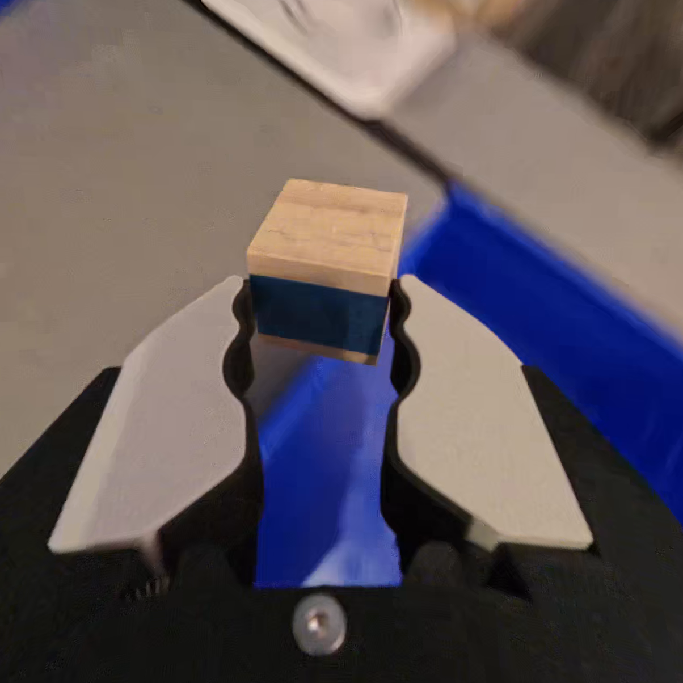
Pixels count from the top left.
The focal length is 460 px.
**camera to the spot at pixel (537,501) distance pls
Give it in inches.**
About 2.8 in

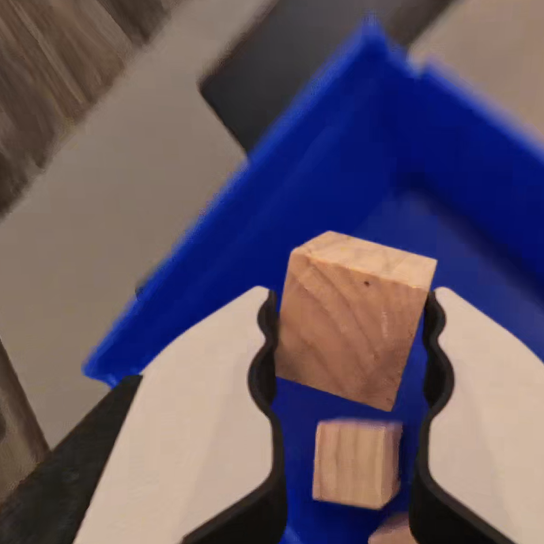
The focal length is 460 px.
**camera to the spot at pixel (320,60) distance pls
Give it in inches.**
About 13.5 in

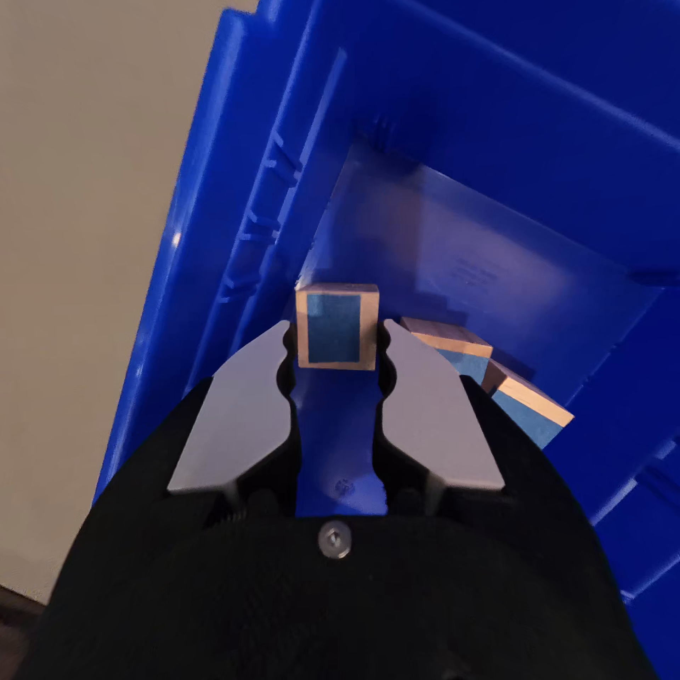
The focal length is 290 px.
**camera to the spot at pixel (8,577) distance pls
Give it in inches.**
About 10.9 in

